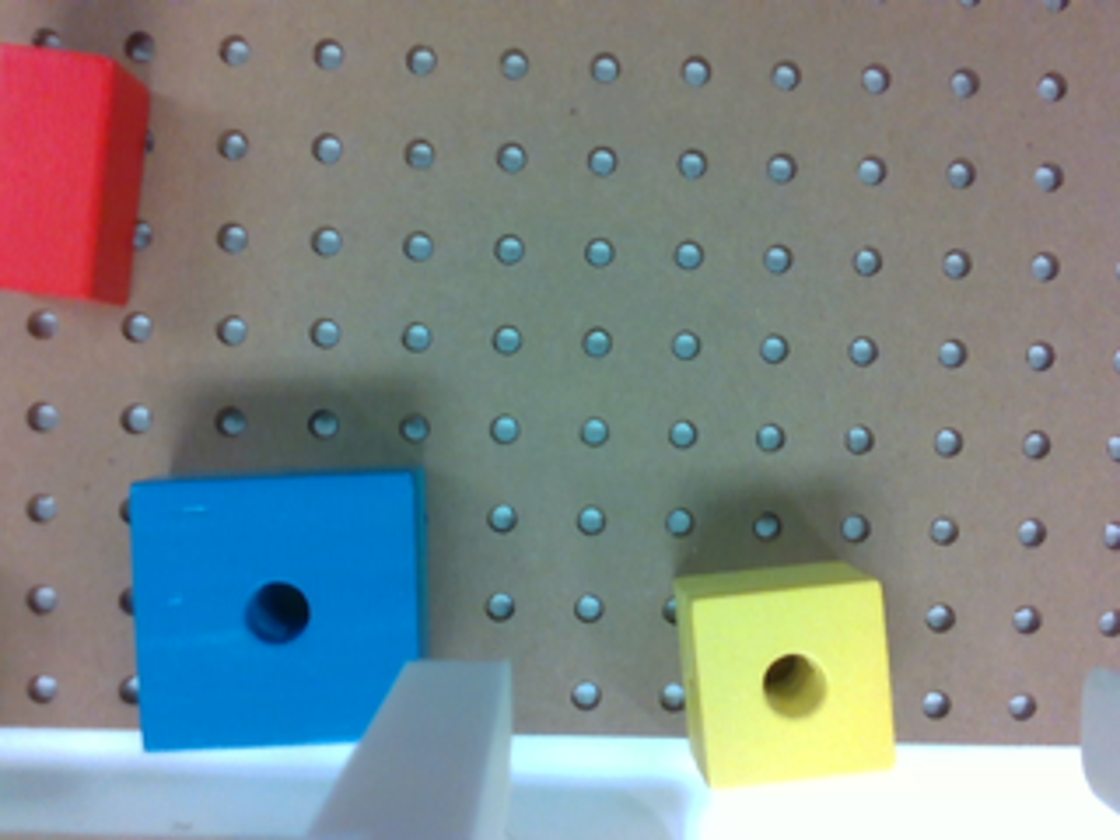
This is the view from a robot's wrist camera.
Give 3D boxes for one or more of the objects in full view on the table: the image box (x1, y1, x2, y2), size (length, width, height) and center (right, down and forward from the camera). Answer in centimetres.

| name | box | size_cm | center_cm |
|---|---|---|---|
| blue block | [130, 469, 427, 749] | [7.1, 6.7, 3.0] | [-6.9, 4.6, 28.2] |
| yellow block | [676, 564, 896, 788] | [5.1, 5.0, 3.1] | [5.7, 6.5, 28.7] |

